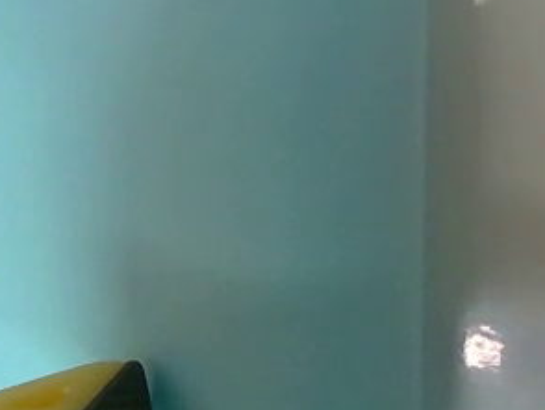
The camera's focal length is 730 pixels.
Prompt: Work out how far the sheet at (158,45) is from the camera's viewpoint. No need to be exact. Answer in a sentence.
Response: I'd say 3 in.

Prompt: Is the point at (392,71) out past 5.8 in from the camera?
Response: No.

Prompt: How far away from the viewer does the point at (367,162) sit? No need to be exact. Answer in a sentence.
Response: The camera is 3 in from the point at (367,162).

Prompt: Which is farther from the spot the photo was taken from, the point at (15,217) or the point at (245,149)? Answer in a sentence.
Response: The point at (15,217) is farther.

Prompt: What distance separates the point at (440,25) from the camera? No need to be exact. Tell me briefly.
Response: Depth: 3 in.

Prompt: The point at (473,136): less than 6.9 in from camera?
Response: Yes.

